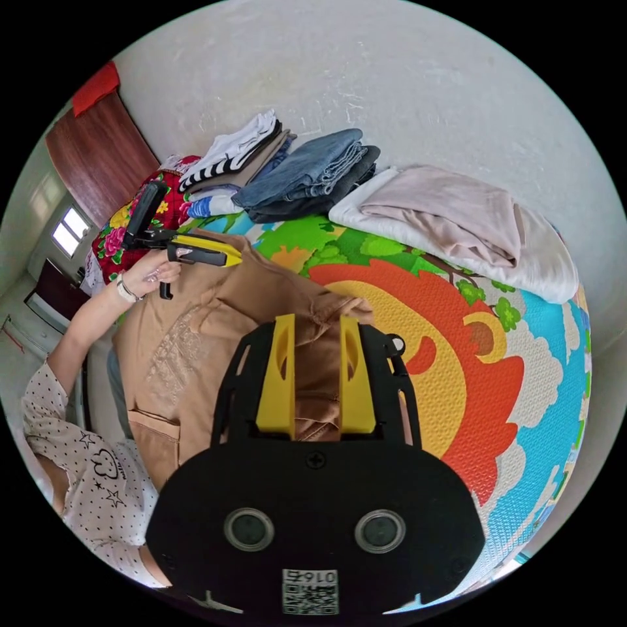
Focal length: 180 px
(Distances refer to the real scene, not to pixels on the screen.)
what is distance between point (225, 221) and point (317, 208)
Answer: 397 millimetres
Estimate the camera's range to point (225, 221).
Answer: 566 millimetres
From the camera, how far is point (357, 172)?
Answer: 368 millimetres
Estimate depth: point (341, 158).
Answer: 340 millimetres
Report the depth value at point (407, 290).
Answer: 251 millimetres
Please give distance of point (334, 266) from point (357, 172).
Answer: 289 millimetres
